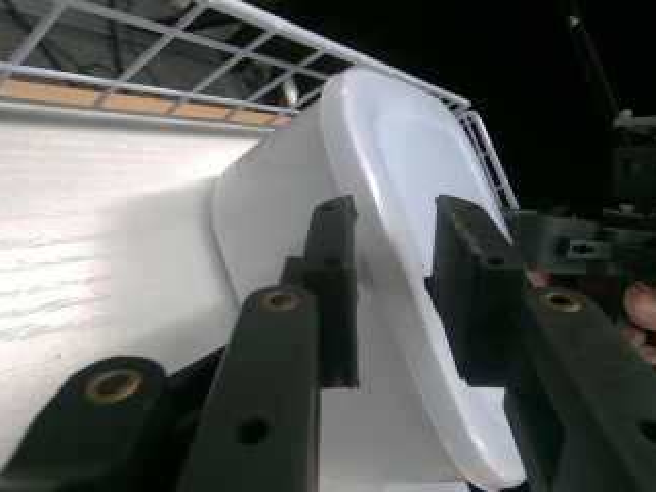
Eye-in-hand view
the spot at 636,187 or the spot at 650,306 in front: the spot at 650,306
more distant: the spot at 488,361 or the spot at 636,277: the spot at 636,277
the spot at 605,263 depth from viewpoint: 0.19 m
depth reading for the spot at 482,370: 0.09 m
